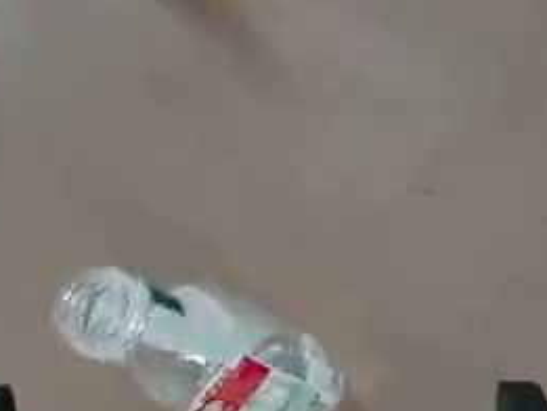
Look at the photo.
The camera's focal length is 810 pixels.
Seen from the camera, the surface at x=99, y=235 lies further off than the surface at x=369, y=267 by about 0.150m.
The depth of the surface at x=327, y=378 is 0.515m.
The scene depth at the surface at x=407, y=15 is 0.605m.
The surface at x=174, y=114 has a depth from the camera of 0.703m.
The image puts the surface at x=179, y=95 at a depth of 0.708m.
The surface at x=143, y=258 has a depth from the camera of 0.659m.
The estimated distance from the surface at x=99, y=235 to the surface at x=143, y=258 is 0.058m.
